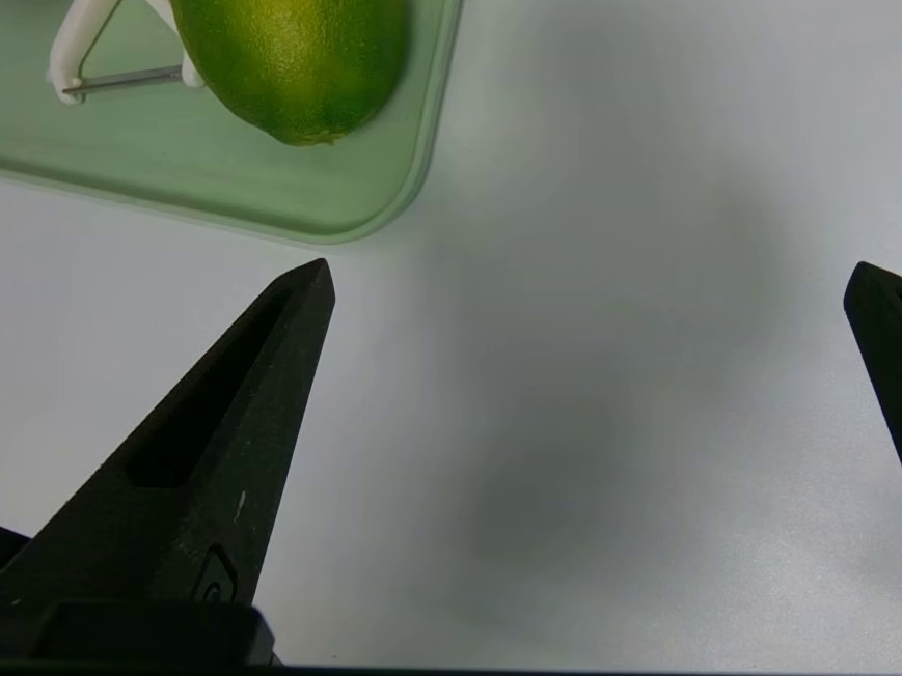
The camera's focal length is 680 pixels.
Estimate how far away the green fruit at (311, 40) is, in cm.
19.2
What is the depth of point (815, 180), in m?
0.201
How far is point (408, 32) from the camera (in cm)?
22.9
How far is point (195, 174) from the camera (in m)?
0.250
